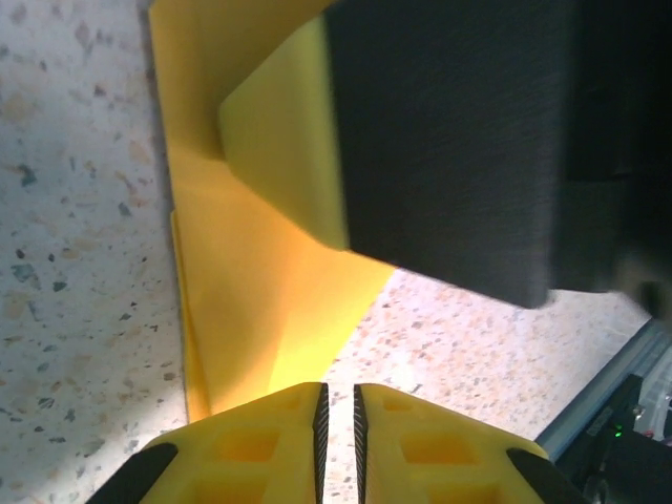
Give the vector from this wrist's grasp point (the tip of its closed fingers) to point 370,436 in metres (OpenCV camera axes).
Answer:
(0.004, -0.004, -0.027)

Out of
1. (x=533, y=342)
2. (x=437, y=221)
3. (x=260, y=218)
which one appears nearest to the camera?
(x=437, y=221)

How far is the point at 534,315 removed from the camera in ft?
0.748

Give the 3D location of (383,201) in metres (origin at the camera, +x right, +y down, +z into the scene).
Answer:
(0.007, -0.008, 0.061)

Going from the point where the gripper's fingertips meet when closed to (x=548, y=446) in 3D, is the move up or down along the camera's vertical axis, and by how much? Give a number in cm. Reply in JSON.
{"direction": "down", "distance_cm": 10.5}

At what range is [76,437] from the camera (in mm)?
86

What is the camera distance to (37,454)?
82mm

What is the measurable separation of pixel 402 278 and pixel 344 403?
0.048 m

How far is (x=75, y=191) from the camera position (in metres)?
0.078

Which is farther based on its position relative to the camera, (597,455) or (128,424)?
(597,455)

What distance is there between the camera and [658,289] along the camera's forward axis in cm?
6.5

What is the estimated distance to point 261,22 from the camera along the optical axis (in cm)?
9.5

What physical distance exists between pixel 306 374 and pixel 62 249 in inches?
2.94

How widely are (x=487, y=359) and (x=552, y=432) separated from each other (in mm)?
140

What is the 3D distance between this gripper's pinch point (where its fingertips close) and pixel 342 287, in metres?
0.042

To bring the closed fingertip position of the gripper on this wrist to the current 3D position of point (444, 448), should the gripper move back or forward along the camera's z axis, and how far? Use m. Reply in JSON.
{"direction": "back", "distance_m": 0.025}

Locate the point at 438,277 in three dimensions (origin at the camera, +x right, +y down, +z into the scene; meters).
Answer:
(0.016, 0.004, 0.065)

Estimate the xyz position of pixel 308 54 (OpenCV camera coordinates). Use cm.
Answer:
(-0.4, -2.8, 5.7)

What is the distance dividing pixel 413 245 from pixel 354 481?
124mm

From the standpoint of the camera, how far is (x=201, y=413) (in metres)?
0.104

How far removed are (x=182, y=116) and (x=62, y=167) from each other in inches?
0.99

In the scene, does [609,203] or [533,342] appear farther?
[533,342]

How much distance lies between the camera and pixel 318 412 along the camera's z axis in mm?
76

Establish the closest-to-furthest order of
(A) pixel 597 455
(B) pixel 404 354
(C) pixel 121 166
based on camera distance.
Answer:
1. (C) pixel 121 166
2. (B) pixel 404 354
3. (A) pixel 597 455

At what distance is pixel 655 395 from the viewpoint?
0.503 metres

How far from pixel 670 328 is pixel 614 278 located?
0.011 metres

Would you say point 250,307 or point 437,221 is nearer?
point 437,221
